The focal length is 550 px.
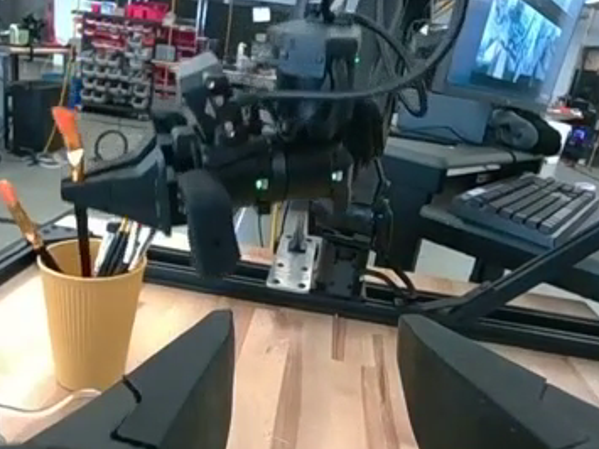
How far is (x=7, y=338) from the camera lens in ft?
1.56

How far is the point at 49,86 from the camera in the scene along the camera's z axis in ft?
12.52

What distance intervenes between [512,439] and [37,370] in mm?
458

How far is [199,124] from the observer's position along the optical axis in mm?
359

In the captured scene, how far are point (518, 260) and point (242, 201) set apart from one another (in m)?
0.54

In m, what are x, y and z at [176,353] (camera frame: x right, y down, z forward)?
(-0.019, 0.020, 0.083)

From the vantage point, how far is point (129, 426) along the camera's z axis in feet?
0.20

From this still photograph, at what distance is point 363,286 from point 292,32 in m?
0.36

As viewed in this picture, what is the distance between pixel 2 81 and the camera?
12.227 feet

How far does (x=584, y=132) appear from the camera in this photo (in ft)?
14.04

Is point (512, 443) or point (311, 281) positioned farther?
point (311, 281)

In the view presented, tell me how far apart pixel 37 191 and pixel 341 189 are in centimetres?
331.3

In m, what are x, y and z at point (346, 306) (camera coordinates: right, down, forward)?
(0.053, 0.093, 0.625)

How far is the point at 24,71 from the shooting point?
13.613 feet

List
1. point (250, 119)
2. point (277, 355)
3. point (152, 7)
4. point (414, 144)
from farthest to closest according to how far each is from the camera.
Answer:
point (152, 7), point (414, 144), point (277, 355), point (250, 119)

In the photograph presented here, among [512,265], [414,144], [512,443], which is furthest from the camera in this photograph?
[414,144]

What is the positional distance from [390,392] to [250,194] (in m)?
0.23

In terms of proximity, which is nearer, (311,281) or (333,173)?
(333,173)

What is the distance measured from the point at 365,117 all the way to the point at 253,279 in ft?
0.92

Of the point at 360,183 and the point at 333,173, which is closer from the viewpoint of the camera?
the point at 333,173

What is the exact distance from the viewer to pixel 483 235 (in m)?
0.84

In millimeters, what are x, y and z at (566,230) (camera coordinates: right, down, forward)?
(375, 9, 791)

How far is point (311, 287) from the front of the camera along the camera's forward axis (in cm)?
64.4
